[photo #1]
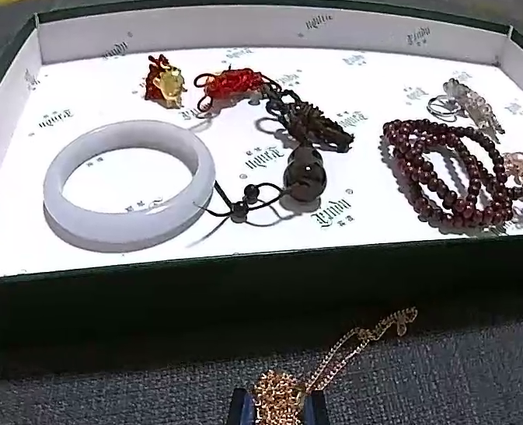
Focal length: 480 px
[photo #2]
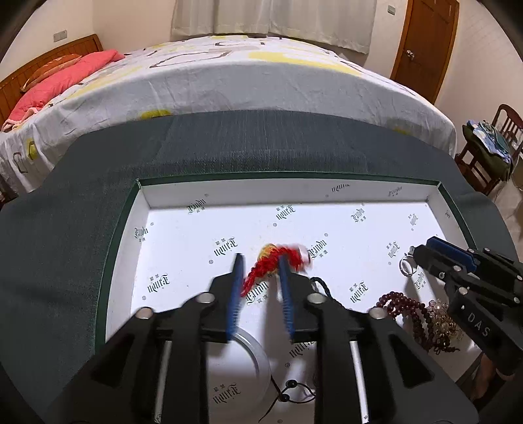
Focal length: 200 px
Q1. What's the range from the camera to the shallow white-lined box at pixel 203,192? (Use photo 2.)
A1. Close to 16.2 centimetres.

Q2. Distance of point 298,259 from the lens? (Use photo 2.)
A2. Looks like 14.3 centimetres.

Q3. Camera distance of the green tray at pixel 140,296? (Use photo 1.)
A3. Somewhere near 12.3 centimetres.

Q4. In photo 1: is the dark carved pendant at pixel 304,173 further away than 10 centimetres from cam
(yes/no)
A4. Yes

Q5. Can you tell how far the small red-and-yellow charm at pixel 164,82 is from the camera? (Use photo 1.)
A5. The depth is 23.3 centimetres.

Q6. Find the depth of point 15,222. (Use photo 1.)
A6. Point 15,222 sits about 17.1 centimetres away.

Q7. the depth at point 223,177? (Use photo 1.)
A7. It's about 19.7 centimetres away.

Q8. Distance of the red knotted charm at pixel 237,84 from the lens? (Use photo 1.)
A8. Roughly 23.5 centimetres.

